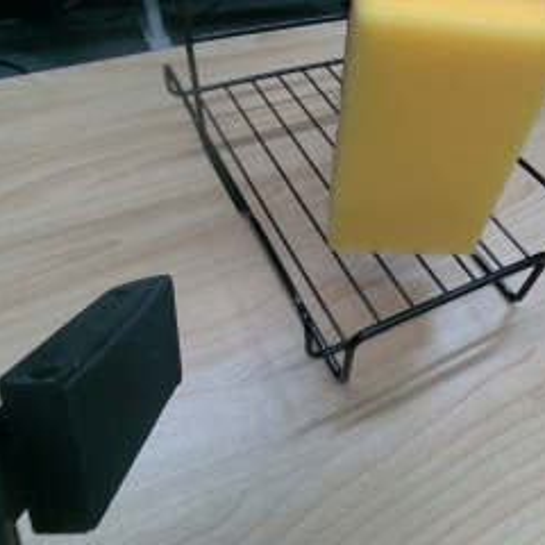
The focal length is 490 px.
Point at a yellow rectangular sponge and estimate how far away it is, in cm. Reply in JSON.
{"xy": [453, 62], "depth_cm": 15.7}
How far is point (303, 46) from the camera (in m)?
0.396
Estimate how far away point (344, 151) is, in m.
0.185
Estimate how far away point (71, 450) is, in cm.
6.5
